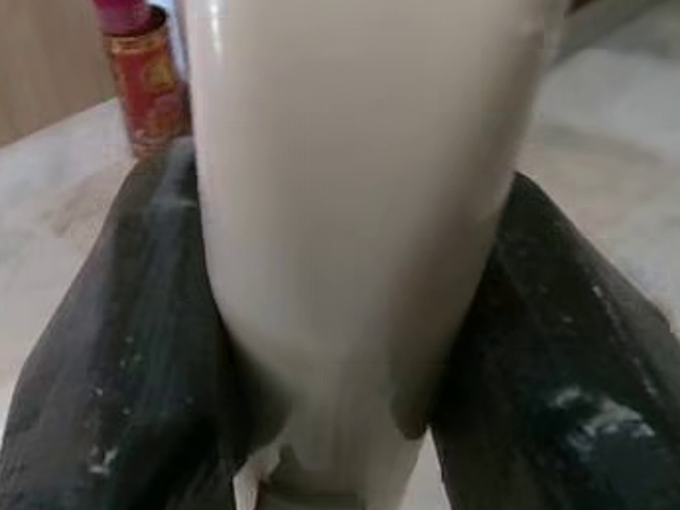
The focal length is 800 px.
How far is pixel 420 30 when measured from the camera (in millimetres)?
82

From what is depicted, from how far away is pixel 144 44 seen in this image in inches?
43.74

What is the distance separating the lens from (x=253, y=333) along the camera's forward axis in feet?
0.21

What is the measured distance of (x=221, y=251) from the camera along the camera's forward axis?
62 mm

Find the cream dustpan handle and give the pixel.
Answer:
[357,89]

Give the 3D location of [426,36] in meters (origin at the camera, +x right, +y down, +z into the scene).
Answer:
(0.009, -0.022, 0.082)

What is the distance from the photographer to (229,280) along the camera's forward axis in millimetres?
62

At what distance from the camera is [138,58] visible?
1123 mm

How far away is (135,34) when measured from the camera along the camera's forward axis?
1102mm

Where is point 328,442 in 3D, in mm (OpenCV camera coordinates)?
(-1, 16, 72)

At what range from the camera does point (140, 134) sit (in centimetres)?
122.8
